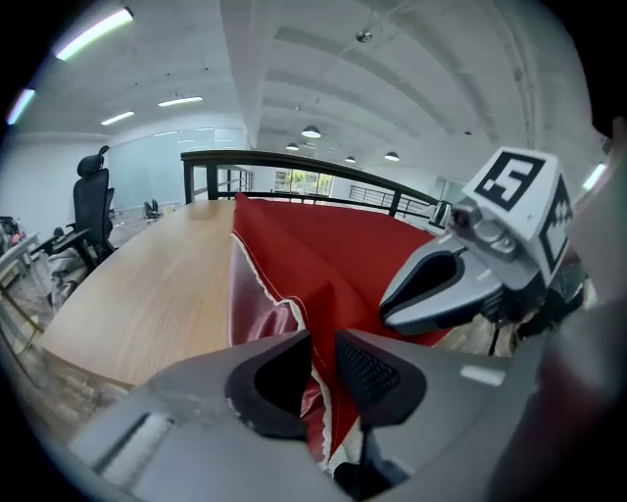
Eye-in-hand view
Taking the point at (302, 161) as the reference, the point at (381, 135) is farther away by 381.5 cm.
The point at (240, 139) sits 365.5 cm from the camera.
Along the camera's viewing axis, the point at (192, 191) is 67.5 cm out.
